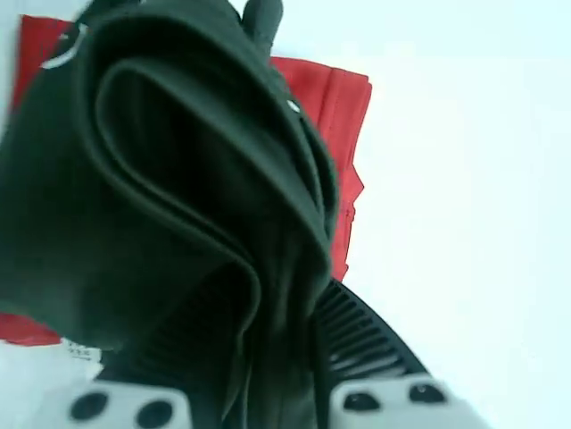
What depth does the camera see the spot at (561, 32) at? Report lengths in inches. Roughly 10.4 in from the viewpoint.
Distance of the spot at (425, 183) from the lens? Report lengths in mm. 244 mm, roughly.
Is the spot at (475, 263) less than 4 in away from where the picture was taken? no
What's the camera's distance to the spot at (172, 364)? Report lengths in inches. 3.4 in or so.
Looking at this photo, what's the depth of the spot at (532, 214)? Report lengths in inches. The depth is 10.5 in.
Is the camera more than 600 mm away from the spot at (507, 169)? no
